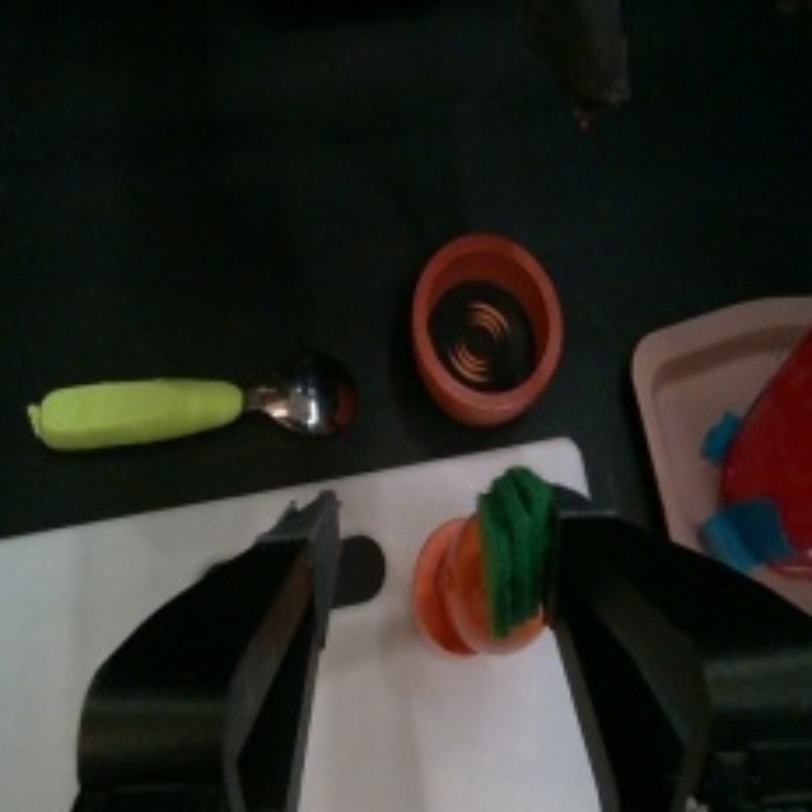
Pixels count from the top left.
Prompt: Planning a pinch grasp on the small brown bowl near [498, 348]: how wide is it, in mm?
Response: Somewhere near 67 millimeters.

